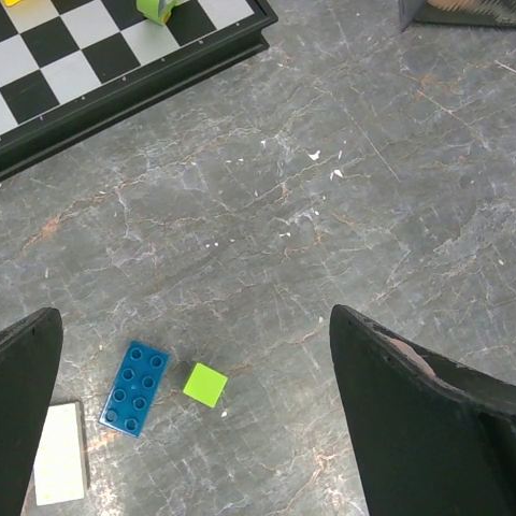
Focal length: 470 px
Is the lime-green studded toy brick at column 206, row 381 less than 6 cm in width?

Yes

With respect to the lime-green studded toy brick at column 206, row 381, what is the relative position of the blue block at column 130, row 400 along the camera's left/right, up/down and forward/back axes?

5.6 cm left, 1.6 cm down, 0.7 cm forward

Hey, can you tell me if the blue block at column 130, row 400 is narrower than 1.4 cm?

No

